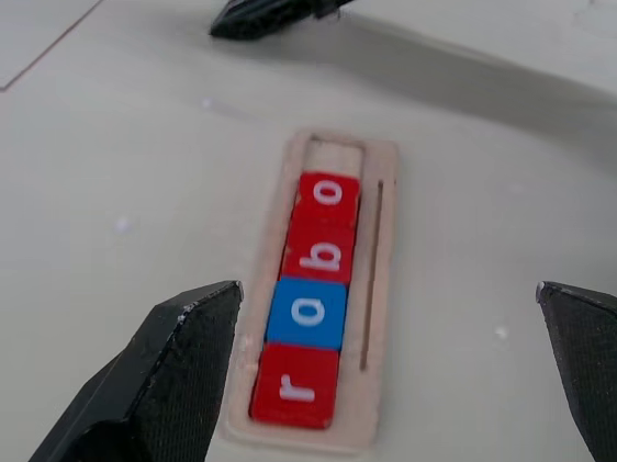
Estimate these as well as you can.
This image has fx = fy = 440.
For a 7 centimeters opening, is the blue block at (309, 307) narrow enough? Yes.
